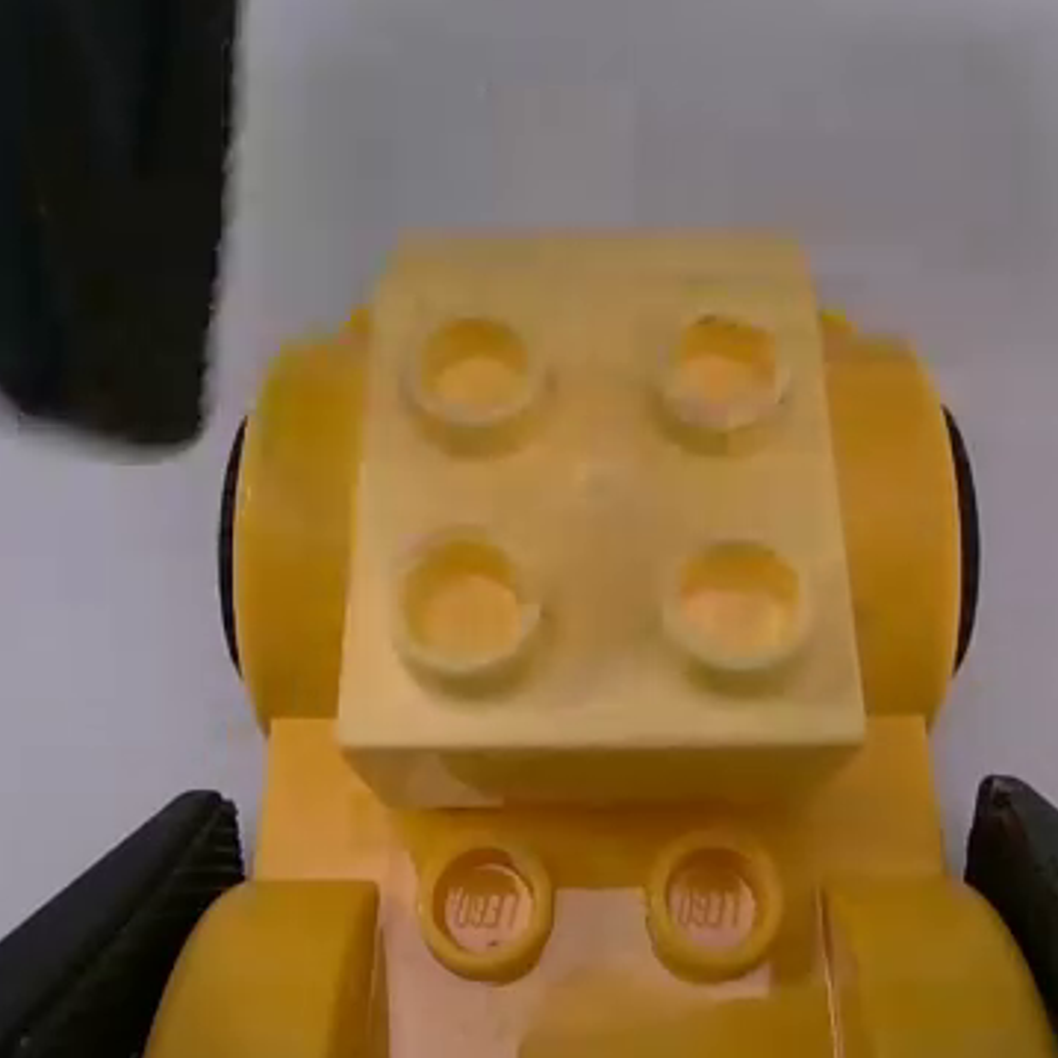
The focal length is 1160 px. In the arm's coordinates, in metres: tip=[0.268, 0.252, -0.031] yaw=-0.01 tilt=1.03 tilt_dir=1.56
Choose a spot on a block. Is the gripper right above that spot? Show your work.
Block: at (602, 614)
Spot straight below the gripper: (598, 852)
Error right in the image ≈ 0.000 m
Error up in the image ≈ 0.008 m
Image right, in the arm's axes = (cos(yaw), sin(yaw)) = (cos(-0.01), sin(-0.01)) = (1.000, -0.010)
Image up, in the arm's axes = (-sin(yaw), cos(yaw)) = (0.010, 1.000)
Move = error right · image right + error up · image up = 0.000 · (1.000, -0.010) + 0.008 · (0.010, 1.000) = (0.000, 0.008) m
Goal = tip + move = (0.268, 0.252) + (0.000, 0.008) = (0.268, 0.260) m
Distance to move = √(0.000² + 0.008²) = 0.008 m
Lined up (within 0.02 m)? 0.008 < 0.02, so yes
